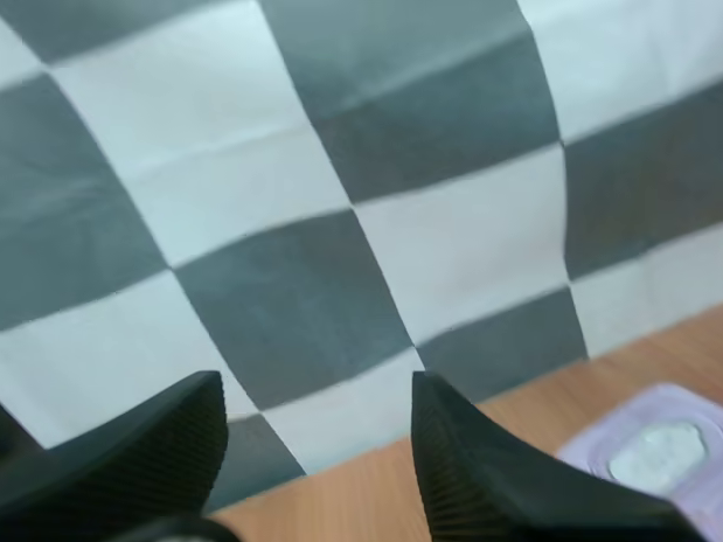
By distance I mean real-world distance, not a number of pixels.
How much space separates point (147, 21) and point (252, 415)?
0.304 m

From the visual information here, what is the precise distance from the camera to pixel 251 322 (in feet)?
1.181

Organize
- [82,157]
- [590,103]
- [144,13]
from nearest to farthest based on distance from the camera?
[144,13] → [82,157] → [590,103]

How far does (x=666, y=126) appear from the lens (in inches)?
13.25

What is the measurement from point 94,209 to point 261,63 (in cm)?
15.0

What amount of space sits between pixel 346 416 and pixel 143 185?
0.252 m

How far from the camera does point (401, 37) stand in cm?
27.8

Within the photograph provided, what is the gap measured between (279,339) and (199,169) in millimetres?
145

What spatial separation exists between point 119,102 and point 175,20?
0.061m

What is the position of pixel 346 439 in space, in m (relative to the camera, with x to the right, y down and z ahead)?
(-0.014, 0.155, 0.415)

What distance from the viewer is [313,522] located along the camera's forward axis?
34.5 centimetres

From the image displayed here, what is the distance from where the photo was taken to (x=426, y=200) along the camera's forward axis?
0.336 metres

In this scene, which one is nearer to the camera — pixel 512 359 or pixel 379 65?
pixel 379 65

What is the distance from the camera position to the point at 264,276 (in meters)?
0.348

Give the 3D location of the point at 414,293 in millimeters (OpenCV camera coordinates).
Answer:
(42, 18, 367)

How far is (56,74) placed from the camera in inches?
10.52

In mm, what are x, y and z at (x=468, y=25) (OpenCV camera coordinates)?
(67, -154, 282)

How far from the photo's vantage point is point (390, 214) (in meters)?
0.337

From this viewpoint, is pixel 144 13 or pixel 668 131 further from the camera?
pixel 668 131

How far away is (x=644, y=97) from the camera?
324 mm

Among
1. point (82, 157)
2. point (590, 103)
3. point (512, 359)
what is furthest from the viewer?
point (512, 359)

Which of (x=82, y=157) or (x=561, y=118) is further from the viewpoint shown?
(x=561, y=118)
